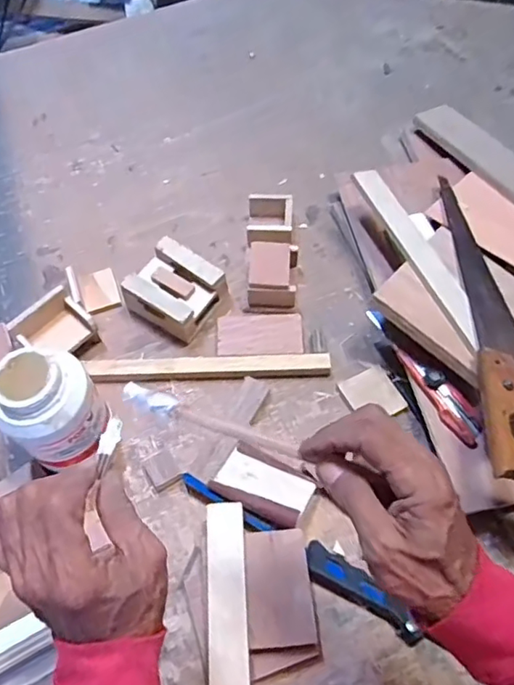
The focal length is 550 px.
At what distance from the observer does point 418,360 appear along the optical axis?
0.62m

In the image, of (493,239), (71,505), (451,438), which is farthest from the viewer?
(493,239)

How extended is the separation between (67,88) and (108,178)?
22.9 cm

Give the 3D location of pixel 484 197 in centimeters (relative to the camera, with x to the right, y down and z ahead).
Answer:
(29.5, -19.0, 72.7)

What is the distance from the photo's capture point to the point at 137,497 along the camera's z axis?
60.6cm

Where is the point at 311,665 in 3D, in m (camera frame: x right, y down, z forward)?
(0.050, 0.301, 0.529)

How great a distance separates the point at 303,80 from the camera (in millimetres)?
931

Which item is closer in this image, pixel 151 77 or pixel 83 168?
pixel 83 168

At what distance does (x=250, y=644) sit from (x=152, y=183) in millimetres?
624

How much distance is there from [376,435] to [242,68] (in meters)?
0.82

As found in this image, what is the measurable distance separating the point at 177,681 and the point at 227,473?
0.643 feet

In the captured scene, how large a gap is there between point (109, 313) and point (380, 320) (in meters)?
0.35

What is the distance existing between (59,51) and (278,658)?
1.02 m

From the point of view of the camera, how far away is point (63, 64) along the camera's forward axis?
955 millimetres

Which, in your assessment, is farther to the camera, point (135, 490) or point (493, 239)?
point (493, 239)

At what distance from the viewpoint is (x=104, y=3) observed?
165.8 centimetres

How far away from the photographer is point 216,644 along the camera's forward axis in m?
0.50

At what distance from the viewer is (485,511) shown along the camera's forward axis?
591mm

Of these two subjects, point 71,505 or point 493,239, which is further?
point 493,239

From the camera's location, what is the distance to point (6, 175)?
2.753 feet

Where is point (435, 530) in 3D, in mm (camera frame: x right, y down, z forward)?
(99, 104, 317)

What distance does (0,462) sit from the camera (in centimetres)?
63.0

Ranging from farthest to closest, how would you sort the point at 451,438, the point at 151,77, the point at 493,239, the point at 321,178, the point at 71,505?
the point at 151,77 → the point at 321,178 → the point at 493,239 → the point at 451,438 → the point at 71,505
